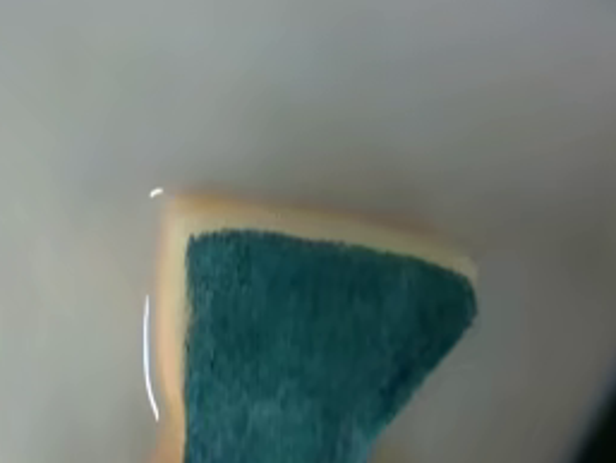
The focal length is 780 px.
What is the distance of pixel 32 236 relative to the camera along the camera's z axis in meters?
0.15

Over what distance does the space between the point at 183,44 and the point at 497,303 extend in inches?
3.20

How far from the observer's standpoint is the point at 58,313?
15.1 cm

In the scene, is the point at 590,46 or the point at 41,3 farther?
the point at 590,46

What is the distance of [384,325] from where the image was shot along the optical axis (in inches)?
5.32

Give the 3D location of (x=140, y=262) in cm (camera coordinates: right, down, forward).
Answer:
(-3.3, 0.6, 15.2)

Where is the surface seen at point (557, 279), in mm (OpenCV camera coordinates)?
(49, 10, 169)

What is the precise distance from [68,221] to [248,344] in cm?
4.5

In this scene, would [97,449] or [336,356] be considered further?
[97,449]

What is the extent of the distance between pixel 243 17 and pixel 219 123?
19mm

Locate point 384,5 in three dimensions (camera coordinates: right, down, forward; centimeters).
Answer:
(1.3, -4.1, 15.3)

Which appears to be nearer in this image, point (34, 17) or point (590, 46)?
point (34, 17)

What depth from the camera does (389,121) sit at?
15.7 centimetres

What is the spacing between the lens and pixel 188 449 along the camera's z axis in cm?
13.5

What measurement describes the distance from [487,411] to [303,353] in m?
0.06

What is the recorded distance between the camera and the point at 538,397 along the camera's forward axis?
0.17m

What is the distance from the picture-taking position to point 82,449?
15.7 cm

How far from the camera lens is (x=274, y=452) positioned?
135mm

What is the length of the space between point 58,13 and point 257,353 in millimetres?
72

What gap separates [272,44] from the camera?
0.15 meters

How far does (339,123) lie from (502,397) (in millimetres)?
67
